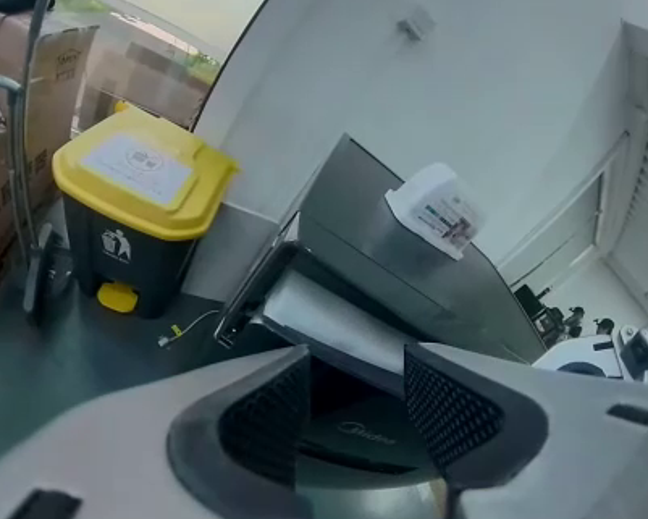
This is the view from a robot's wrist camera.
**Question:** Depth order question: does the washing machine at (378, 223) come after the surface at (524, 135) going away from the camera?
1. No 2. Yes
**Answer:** 1

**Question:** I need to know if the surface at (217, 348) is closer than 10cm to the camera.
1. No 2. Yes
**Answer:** 1

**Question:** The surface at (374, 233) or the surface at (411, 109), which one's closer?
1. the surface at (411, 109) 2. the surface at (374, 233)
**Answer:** 2

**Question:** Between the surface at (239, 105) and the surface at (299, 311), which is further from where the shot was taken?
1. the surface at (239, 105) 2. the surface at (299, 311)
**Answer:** 1

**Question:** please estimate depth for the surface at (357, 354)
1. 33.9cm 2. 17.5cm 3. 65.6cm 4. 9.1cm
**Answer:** 2

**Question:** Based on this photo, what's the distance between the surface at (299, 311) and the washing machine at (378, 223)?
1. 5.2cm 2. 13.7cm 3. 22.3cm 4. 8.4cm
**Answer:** 2

